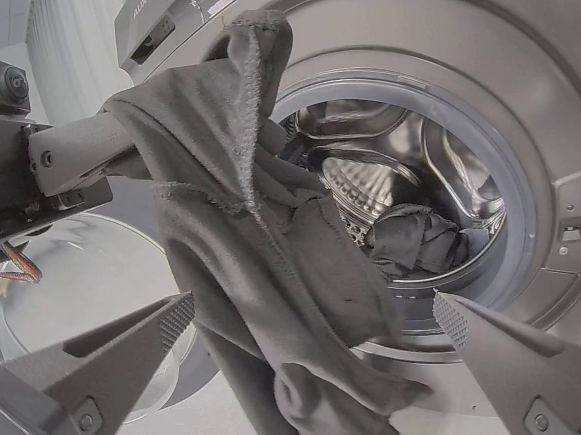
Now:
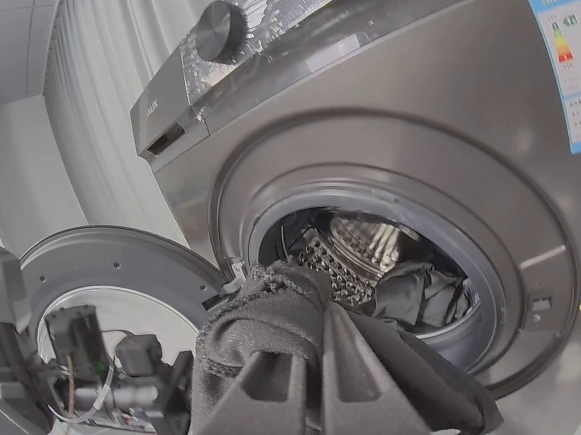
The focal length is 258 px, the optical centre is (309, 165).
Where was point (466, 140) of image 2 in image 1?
[510, 17]
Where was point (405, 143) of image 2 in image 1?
[441, 18]
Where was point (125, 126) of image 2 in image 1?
[108, 61]
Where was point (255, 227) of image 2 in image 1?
hidden
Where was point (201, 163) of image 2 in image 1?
[190, 63]
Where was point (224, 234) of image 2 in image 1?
hidden
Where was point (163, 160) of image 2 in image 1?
[147, 69]
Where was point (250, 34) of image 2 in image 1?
out of view
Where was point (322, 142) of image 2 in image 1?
[340, 20]
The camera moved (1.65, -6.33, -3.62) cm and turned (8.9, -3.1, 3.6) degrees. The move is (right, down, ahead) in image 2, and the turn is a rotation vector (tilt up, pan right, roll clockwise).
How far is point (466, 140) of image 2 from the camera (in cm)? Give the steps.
Same point in image 1: (510, 17)
Lens distortion: too large to triangulate
Depth by eye ≈ 16.5 cm
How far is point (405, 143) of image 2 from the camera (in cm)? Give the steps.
Same point in image 1: (441, 18)
Lens distortion: too large to triangulate
Depth by eye ≈ 19.2 cm
